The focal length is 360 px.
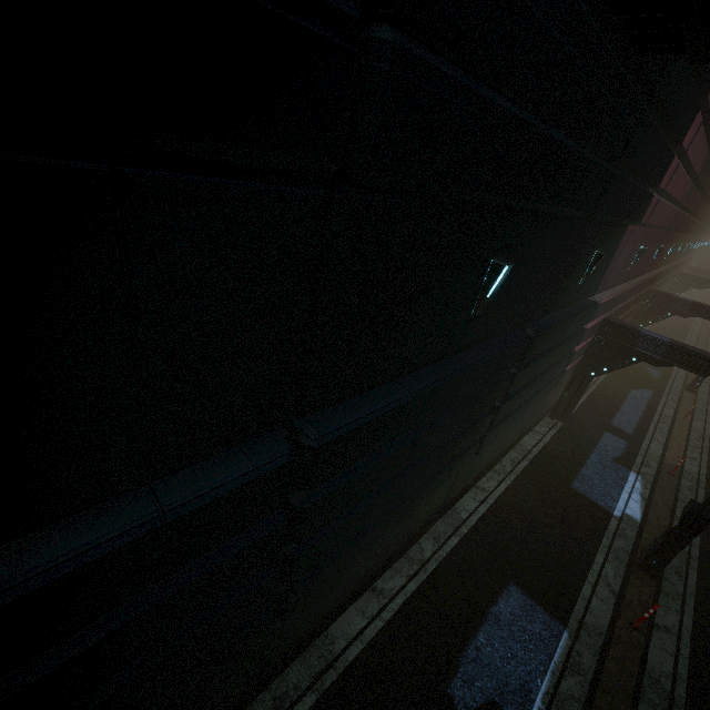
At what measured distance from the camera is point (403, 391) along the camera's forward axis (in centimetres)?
460

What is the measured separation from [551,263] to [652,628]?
365 inches

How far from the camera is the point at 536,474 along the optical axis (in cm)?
1257

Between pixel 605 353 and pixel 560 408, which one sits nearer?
pixel 605 353

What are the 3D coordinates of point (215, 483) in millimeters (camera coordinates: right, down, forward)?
(-1134, 1043, 2891)

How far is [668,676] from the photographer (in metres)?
7.74

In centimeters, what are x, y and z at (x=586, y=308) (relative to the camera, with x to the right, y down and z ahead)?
(678, -135, 1041)

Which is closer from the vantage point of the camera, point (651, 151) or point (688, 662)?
point (651, 151)

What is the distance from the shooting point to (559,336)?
9.43 m

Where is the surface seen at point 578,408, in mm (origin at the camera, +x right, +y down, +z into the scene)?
(10842, 2610, 17219)

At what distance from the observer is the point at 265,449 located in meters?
3.29

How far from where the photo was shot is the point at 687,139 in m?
8.87

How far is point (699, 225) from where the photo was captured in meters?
25.6

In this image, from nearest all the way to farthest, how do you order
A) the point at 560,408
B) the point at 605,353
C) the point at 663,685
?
the point at 663,685 → the point at 605,353 → the point at 560,408

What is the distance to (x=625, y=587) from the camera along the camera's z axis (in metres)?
9.42

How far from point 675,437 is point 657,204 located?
12.1m

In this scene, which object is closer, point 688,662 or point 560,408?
point 688,662

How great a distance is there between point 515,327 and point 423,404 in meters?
3.26

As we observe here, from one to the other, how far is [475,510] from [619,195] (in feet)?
28.8

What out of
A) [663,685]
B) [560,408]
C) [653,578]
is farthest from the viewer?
[560,408]

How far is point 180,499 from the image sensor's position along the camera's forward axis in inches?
106

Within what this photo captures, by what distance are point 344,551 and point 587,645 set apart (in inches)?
267

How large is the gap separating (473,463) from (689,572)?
685 cm
